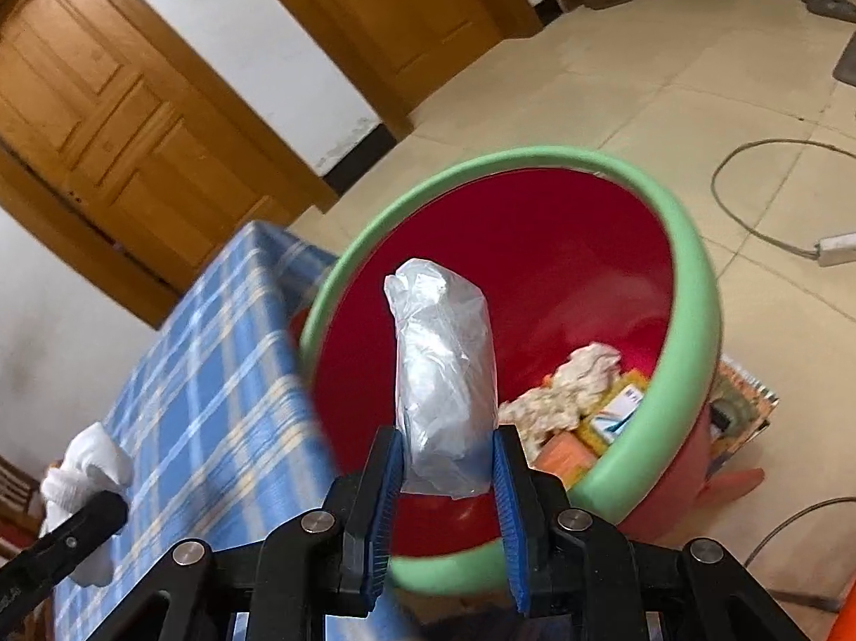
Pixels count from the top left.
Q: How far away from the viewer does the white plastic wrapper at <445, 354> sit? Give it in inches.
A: 4.8 inches.
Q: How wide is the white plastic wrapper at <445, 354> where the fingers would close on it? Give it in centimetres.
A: 2.9 centimetres.
